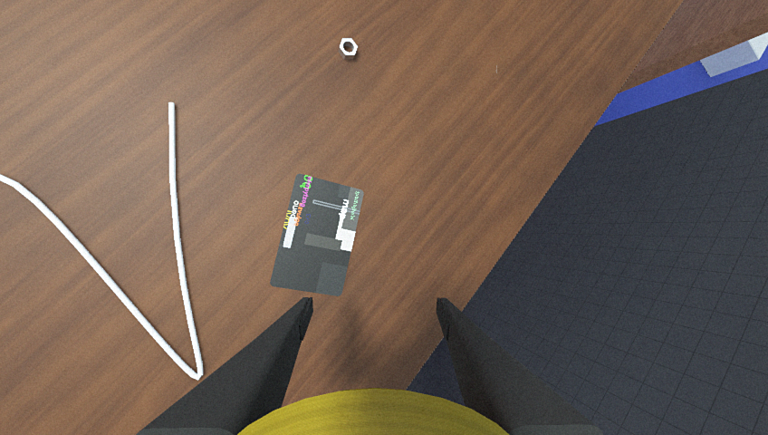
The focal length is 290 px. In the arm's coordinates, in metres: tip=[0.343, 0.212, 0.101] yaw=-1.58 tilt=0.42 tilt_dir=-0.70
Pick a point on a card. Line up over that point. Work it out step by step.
Card: pixel (317, 236)
Spot straight below the gripper: (346, 277)
Gap right in the picture ≈ -0.023 m
Gap up in the picture ≈ 0.033 m
Picture right, in the arm's axes = (cos(yaw), sin(yaw)) = (cos(-1.58), sin(-1.58)) = (-0.009, -1.000)
Picture up, in the arm's axes = (-sin(yaw), cos(yaw)) = (1.000, -0.009)
Move = gap right × picture right + gap up × picture up = -0.023 × (-0.009, -1.000) + 0.033 × (1.000, -0.009) = (0.033, 0.023) m
Target = tip + move = (0.343, 0.212) + (0.033, 0.023) = (0.376, 0.235) m
Length of the move = √(0.033² + 0.023²) = 0.040 m
Lined up to begin with (within 0.02 m)? 0.040 ≥ 0.02, so no
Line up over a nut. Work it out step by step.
Nut: pixel (350, 44)
Spot straight below the gripper: (346, 277)
Gap right in the picture ≈ -0.001 m
Gap up in the picture ≈ 0.186 m
Picture right, in the arm's axes = (cos(yaw), sin(yaw)) = (cos(-1.58), sin(-1.58)) = (-0.009, -1.000)
Picture up, in the arm's axes = (-sin(yaw), cos(yaw)) = (1.000, -0.009)
Move = gap right × picture right + gap up × picture up = -0.001 × (-0.009, -1.000) + 0.186 × (1.000, -0.009) = (0.186, -0.001) m
Target = tip + move = (0.343, 0.212) + (0.186, -0.001) = (0.529, 0.211) m
Length of the move = √(0.186² + (-0.001)²) = 0.186 m
Lined up to begin with (within 0.02 m)? 0.186 ≥ 0.02, so no
